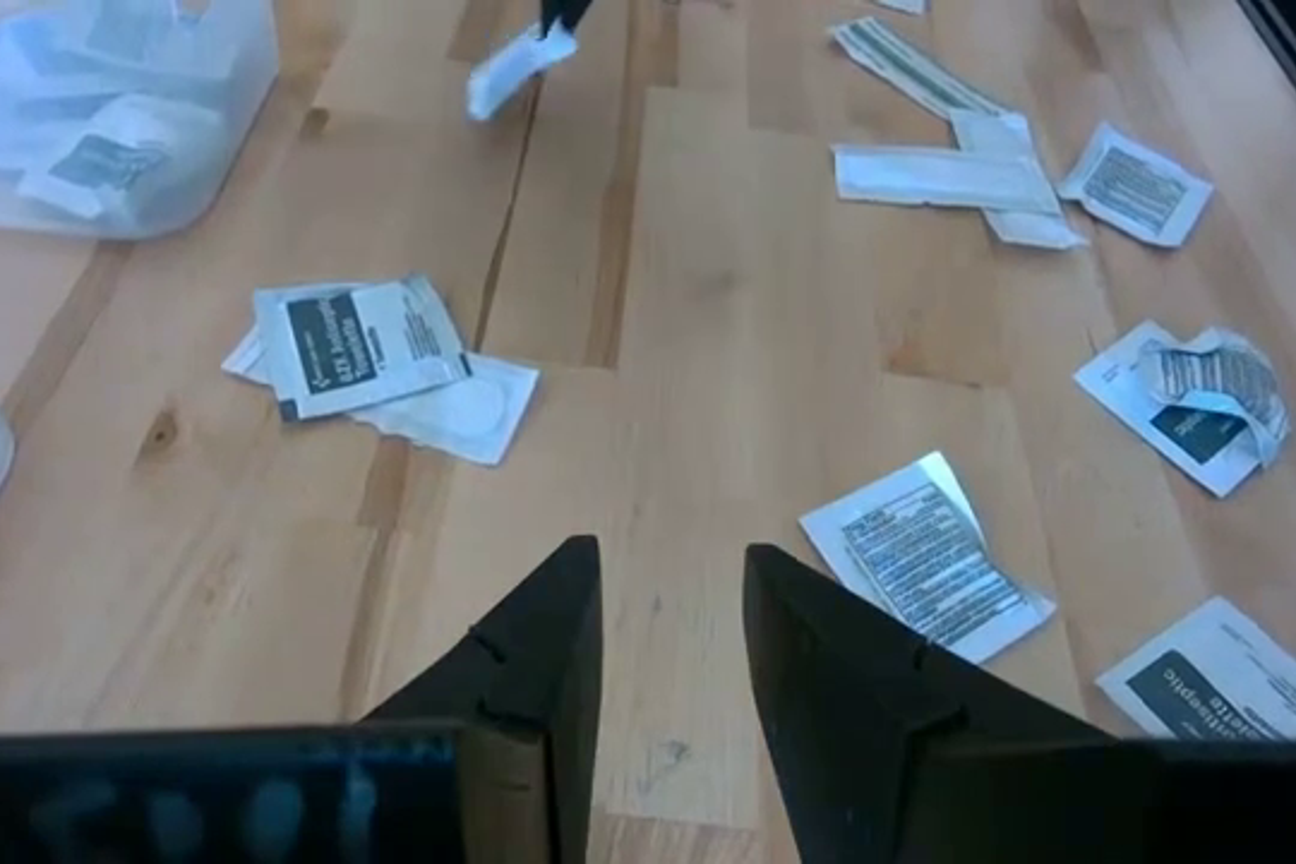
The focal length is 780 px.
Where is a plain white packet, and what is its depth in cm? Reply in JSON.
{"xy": [1141, 193], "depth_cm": 31.8}
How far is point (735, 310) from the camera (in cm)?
26.4
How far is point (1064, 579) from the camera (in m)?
0.220
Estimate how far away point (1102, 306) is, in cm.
28.2
